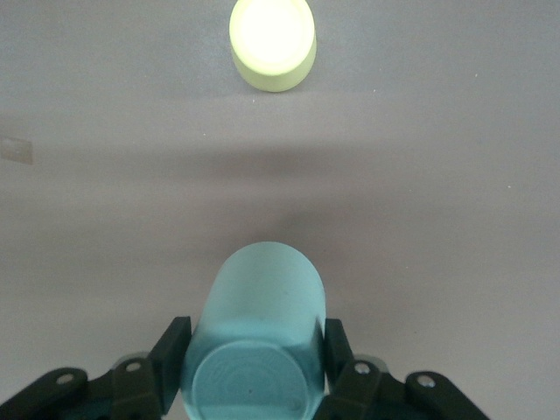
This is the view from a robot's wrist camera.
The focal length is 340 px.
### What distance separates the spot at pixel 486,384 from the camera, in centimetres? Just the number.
42.6

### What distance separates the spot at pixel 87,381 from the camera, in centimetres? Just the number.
10.7

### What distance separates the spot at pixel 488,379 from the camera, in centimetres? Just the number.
42.4

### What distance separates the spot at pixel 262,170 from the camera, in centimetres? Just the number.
33.4

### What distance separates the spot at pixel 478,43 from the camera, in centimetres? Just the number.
30.1

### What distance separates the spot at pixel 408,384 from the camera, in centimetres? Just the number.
10.5

